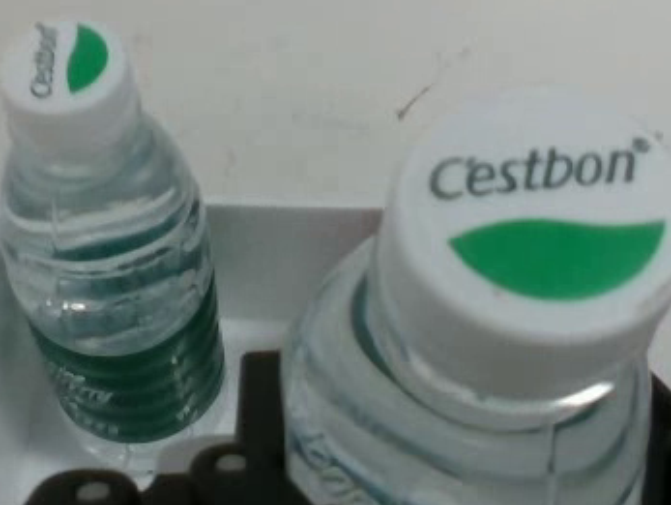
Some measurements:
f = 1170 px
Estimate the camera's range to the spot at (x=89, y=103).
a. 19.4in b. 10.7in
b. 10.7in
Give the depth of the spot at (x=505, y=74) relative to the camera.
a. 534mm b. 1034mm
a. 534mm
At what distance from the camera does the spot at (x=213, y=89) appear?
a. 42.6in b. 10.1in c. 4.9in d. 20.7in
d. 20.7in
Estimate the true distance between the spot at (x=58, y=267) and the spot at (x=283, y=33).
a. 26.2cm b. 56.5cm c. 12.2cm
a. 26.2cm
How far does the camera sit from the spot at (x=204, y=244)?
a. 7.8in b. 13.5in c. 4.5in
b. 13.5in
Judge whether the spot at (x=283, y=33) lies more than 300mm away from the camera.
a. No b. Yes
b. Yes
